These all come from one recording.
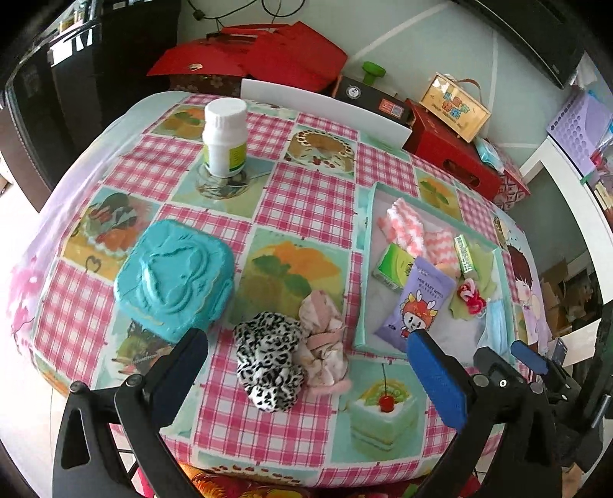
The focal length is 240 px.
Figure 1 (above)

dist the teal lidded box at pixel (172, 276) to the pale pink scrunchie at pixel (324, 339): 138 millimeters
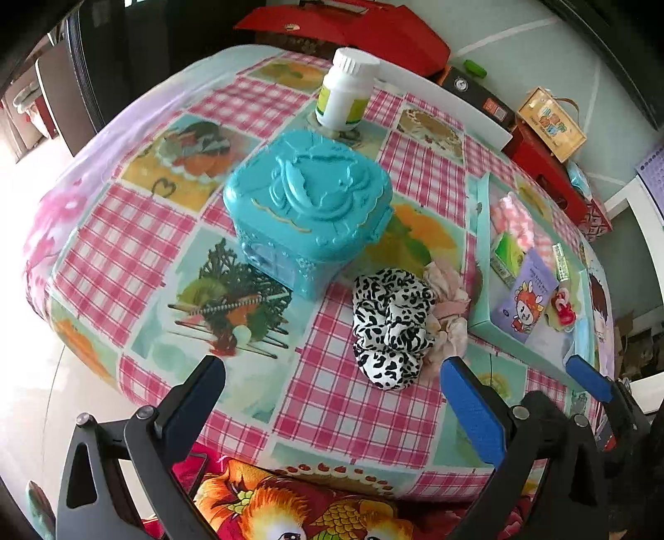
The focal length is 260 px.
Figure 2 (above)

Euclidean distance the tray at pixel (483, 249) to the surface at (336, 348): 178 millimeters
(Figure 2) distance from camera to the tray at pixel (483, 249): 225 millimeters
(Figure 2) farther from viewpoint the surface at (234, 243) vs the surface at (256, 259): the surface at (234, 243)
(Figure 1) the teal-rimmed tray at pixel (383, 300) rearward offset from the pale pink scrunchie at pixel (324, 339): 55 millimeters
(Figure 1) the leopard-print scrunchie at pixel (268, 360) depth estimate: 168 millimeters
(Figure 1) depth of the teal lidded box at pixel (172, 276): 137 millimeters
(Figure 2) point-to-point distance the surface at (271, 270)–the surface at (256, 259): 18 millimeters
